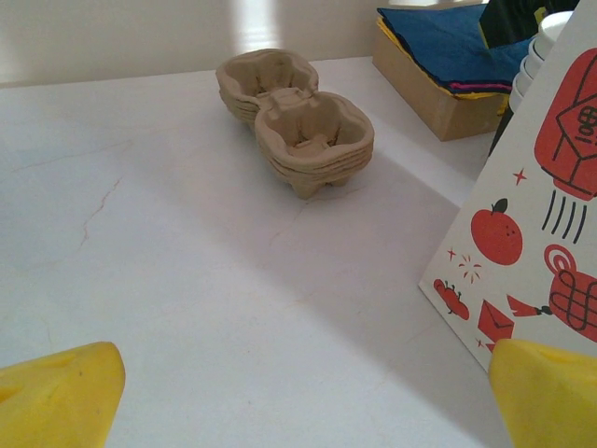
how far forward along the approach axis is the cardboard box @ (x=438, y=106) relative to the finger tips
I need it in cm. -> Estimated 37.9 cm.
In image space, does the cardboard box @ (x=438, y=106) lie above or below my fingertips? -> The cardboard box @ (x=438, y=106) appears above the fingertips in the photo.
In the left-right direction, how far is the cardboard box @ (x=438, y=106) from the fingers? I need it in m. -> It comes to 0.160 m to the right.
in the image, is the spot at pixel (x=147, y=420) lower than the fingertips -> Yes.
